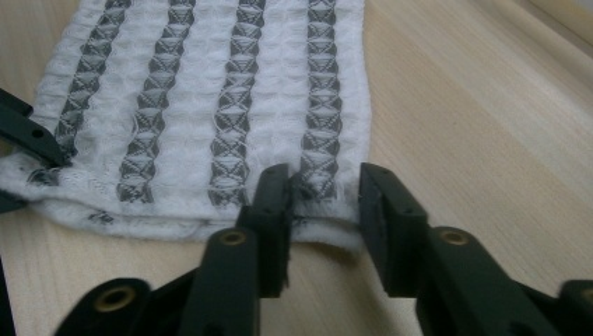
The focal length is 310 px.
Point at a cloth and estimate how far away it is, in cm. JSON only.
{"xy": [199, 91], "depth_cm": 12.7}
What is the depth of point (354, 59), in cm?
13.5
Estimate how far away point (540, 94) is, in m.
0.131
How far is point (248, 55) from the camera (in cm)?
13.5
